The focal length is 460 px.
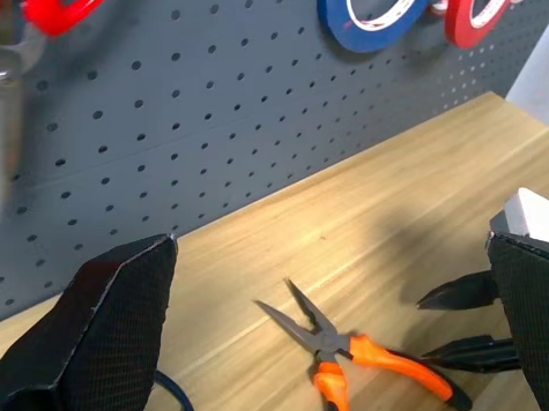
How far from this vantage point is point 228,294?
344 millimetres

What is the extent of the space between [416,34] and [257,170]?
0.631 ft

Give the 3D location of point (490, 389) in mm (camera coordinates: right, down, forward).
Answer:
(157, 134, 321)

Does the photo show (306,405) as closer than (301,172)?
Yes

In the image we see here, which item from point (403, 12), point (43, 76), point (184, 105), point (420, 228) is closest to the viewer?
point (43, 76)

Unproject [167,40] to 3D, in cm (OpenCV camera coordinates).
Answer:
(-5.9, -9.0, 25.0)

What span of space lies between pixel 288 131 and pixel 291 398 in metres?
0.207

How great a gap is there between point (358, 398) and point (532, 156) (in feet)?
1.294

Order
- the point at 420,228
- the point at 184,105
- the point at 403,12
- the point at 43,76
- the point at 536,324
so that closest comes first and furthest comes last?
the point at 536,324 → the point at 43,76 → the point at 184,105 → the point at 403,12 → the point at 420,228

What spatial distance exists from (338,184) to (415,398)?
0.689 feet

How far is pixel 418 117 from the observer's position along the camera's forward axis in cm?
52.8

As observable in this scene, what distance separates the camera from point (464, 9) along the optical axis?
1.126ft

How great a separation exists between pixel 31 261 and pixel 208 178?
133mm

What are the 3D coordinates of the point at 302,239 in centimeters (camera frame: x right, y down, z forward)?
(2.4, 2.9, 39.1)

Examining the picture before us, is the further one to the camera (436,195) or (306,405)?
(436,195)

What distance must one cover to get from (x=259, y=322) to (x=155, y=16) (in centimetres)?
21.4

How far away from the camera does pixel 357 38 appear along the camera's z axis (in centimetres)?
33.2

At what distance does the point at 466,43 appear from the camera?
376 millimetres

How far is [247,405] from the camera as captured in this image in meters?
0.292

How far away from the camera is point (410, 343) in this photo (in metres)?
0.338

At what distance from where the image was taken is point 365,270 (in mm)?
378

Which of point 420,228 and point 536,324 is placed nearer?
point 536,324

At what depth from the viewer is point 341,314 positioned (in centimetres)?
34.6
